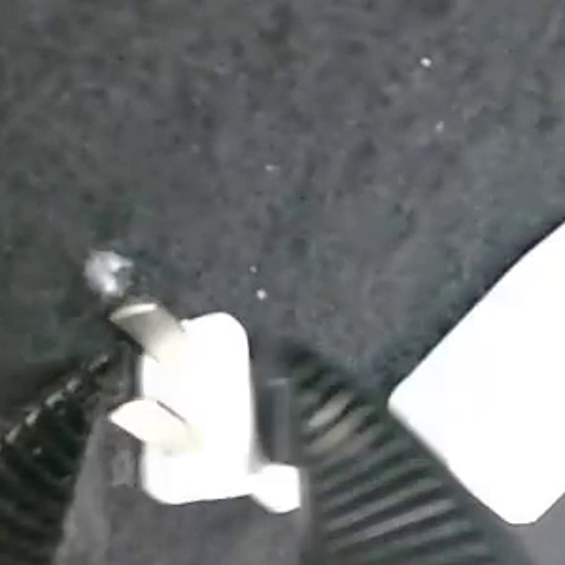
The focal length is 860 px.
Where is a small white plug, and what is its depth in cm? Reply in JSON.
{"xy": [197, 424], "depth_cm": 11.8}
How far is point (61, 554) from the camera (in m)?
0.09
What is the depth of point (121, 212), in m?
0.11
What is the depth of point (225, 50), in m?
0.10
